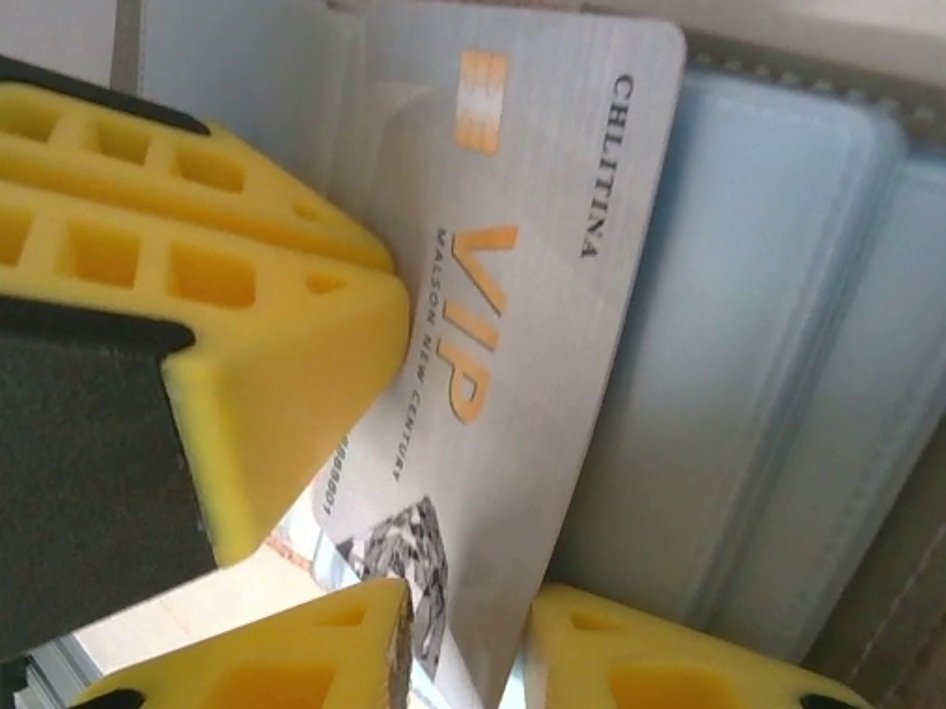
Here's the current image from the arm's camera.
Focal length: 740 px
Horizontal centring check: should the card holder at 779,174 move left or right, with the camera held still? Left
Taking the card holder at 779,174 as the fixed target, in which direction, right or left, must the pale whitish credit card at 500,150 travel within the frame? Right
To avoid the card holder at 779,174, does the gripper need to move down or up in the image? Down
Would 3.7 cm of travel straight ahead put the fingertips further forward than the pale whitish credit card at 500,150? Write 1 for yes and 0 for no. 1
